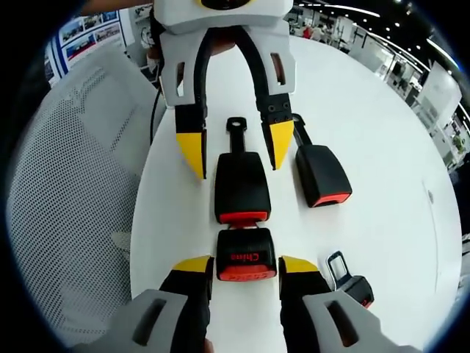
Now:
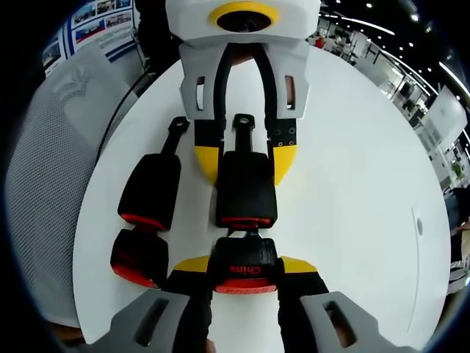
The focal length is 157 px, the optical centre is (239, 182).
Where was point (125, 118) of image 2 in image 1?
[163, 121]
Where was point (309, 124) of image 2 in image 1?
[338, 118]
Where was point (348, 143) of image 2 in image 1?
[368, 131]
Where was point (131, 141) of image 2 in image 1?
hidden
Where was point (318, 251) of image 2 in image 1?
[369, 218]
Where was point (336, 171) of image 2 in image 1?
[366, 156]
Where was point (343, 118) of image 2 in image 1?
[358, 109]
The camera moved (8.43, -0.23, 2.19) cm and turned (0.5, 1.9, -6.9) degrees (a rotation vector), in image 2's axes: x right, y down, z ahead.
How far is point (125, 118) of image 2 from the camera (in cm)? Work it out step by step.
Match in image 1: (163, 121)
Lens distortion: too large to triangulate
Estimated depth ≈ 21.6 cm
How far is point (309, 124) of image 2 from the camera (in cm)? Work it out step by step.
Match in image 1: (338, 118)
Lens distortion: too large to triangulate
Estimated depth ≈ 23.5 cm
